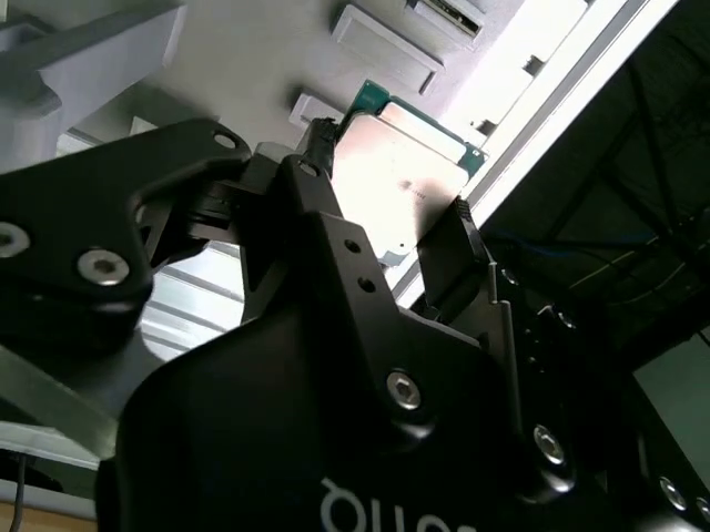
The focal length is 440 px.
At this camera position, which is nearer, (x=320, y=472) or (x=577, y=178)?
(x=320, y=472)

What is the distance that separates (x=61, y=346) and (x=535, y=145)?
0.26m

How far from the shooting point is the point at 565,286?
4.501 feet

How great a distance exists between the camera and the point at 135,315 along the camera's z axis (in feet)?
0.21

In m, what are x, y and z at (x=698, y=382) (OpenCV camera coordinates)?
(0.823, 0.282, 1.034)

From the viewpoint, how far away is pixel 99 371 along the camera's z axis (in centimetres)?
6.2

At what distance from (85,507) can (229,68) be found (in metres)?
1.04

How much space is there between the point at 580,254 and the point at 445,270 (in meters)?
1.32

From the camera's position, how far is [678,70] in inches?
38.93

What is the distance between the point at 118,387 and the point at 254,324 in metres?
0.02

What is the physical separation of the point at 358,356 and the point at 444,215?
0.09 m

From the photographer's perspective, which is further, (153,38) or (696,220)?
(696,220)

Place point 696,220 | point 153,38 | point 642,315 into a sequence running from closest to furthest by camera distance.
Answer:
point 153,38 → point 696,220 → point 642,315

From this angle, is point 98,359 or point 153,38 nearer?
point 98,359

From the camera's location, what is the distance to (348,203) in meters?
0.15

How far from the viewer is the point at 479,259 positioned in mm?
132

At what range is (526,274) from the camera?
1.33 m

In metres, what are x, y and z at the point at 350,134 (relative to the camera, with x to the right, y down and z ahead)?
(-0.001, -0.039, 0.133)

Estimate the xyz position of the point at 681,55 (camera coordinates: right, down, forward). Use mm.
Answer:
(735, -466, 971)

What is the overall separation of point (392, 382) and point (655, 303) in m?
1.68

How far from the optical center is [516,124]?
0.26 metres

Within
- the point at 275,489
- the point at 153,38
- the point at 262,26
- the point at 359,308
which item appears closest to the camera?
the point at 275,489

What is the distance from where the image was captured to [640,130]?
105.7cm
